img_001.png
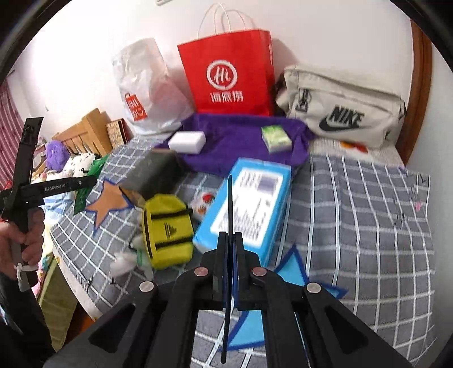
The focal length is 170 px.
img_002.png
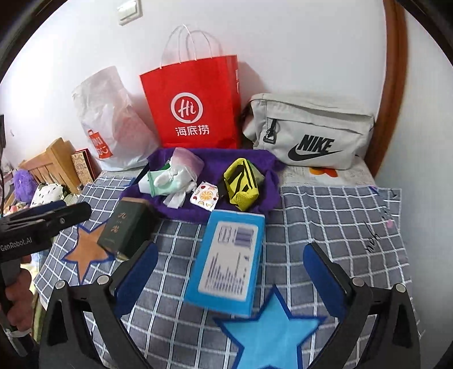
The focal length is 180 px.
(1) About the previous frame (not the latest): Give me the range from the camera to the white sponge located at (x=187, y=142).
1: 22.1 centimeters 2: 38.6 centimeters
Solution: 2: 38.6 centimeters
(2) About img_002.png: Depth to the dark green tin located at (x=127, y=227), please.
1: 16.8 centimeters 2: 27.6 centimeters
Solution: 2: 27.6 centimeters
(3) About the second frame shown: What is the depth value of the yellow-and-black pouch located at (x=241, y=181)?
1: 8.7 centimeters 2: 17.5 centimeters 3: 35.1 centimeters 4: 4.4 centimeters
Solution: 3: 35.1 centimeters
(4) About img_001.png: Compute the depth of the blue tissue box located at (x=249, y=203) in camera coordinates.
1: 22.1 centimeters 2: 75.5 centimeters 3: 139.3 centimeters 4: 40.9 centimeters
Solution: 1: 22.1 centimeters
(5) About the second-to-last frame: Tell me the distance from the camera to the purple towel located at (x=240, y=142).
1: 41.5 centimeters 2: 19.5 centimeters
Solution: 1: 41.5 centimeters
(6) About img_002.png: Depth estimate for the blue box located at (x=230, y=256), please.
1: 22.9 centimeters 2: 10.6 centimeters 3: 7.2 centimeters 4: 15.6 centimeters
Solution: 1: 22.9 centimeters
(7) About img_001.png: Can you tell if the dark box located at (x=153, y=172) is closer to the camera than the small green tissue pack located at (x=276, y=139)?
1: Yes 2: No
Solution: 1: Yes
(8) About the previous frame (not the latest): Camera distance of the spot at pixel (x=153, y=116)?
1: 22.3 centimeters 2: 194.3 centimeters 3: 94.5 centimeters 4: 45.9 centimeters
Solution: 4: 45.9 centimeters
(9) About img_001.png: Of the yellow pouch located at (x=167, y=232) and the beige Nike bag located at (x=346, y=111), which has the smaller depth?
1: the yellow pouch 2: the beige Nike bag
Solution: 1: the yellow pouch
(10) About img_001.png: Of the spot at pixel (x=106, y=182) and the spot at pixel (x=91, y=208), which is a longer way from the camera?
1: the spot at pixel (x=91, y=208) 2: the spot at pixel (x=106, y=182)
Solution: 2: the spot at pixel (x=106, y=182)
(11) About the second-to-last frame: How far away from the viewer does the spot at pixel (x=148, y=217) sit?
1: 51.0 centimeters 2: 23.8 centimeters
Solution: 2: 23.8 centimeters
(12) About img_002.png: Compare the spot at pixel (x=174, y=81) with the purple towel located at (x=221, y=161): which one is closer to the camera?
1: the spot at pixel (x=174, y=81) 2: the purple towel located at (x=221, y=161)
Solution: 1: the spot at pixel (x=174, y=81)
